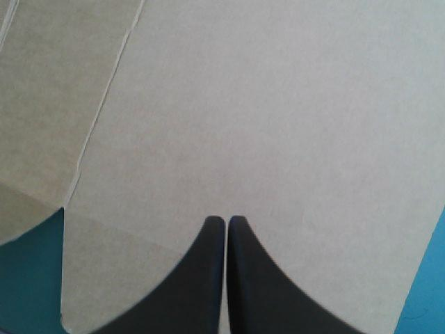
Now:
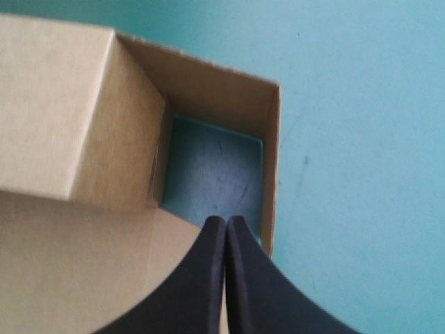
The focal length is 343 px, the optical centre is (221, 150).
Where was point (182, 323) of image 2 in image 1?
on the gripper
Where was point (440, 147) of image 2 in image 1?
out of view
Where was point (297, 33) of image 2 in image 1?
out of view
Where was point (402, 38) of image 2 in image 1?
out of view
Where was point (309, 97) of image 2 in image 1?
out of view
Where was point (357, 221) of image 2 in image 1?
out of view
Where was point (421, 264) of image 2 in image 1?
out of view
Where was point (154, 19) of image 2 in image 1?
out of view
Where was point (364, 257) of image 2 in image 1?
out of view
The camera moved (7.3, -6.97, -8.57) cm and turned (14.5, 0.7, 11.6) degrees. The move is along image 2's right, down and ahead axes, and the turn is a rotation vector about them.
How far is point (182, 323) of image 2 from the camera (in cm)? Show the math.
Same point in image 1: it moves with the camera, so can't triangulate
Depth: about 6.1 cm
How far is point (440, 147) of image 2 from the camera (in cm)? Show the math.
Same point in image 1: out of view, so can't triangulate
Depth: about 37.4 cm
